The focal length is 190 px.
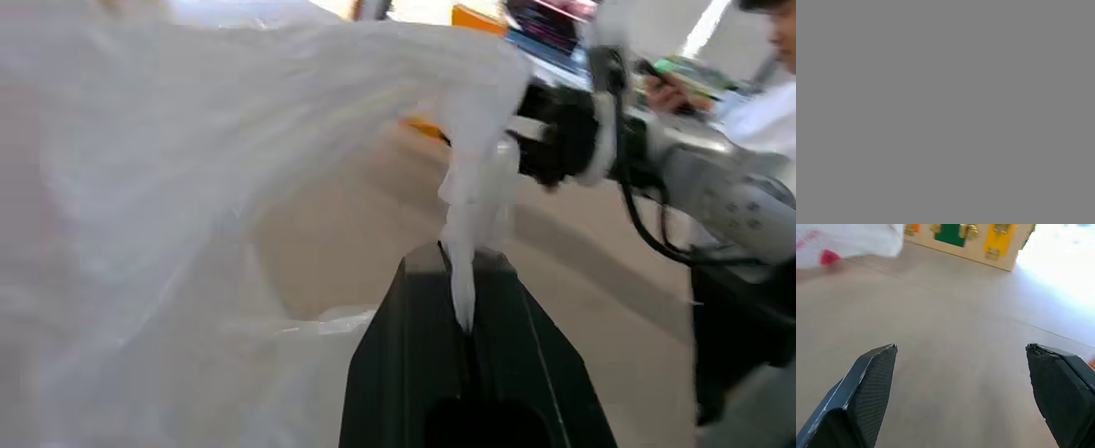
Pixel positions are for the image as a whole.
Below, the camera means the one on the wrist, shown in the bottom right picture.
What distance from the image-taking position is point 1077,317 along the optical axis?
296 mm

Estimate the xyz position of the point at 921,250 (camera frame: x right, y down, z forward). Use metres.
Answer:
(-0.047, -0.189, 0.406)

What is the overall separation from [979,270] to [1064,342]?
21.6cm

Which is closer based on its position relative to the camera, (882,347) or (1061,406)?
(1061,406)

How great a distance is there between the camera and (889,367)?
0.091 meters

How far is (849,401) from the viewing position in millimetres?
56

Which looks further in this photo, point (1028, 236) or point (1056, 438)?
point (1028, 236)

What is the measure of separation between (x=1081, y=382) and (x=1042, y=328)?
0.218m

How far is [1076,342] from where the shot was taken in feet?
0.803

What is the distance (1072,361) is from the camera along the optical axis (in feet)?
0.232

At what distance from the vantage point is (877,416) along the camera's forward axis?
0.238 feet

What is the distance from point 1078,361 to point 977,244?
1.193ft

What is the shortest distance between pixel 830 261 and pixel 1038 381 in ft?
1.076

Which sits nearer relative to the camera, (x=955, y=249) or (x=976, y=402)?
(x=976, y=402)

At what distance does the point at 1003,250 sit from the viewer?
36.6cm

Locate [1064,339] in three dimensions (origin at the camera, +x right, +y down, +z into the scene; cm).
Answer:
(16.2, 0.5, 24.5)

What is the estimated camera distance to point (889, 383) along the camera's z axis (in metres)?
0.089

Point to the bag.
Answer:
[848,240]
